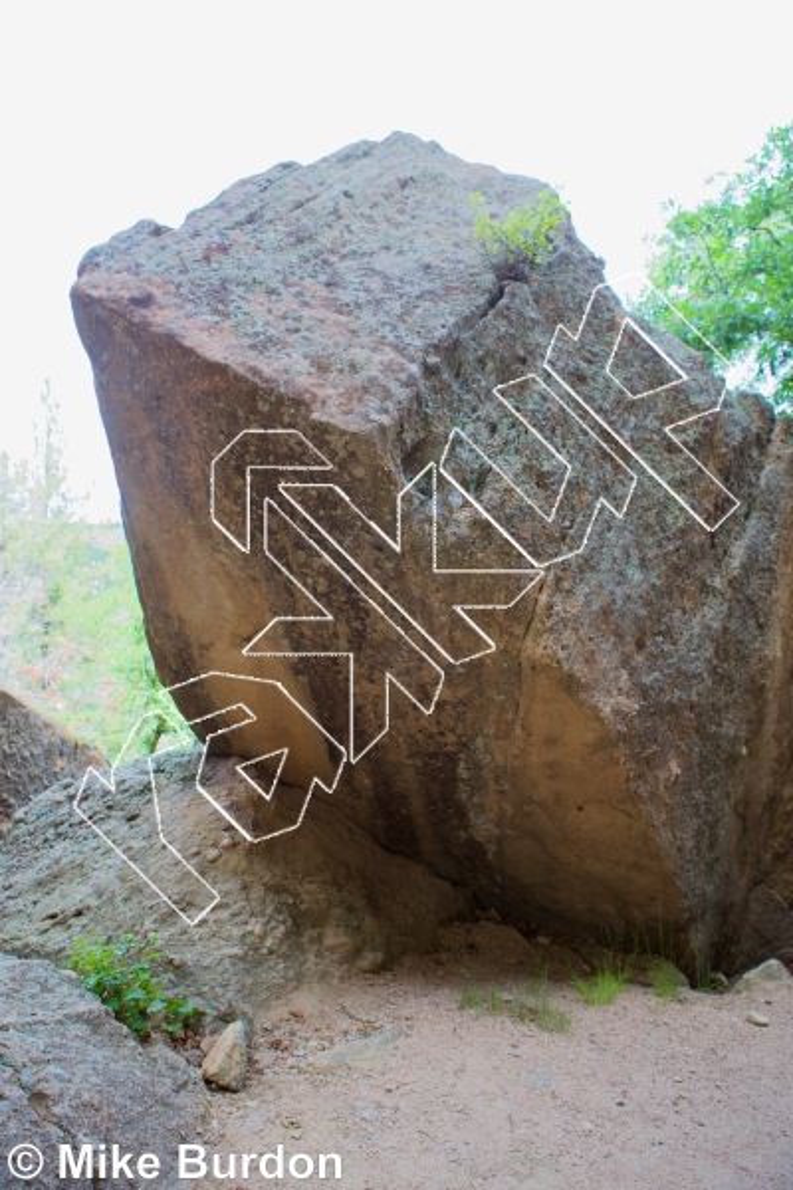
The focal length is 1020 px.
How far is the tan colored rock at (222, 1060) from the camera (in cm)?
289.5
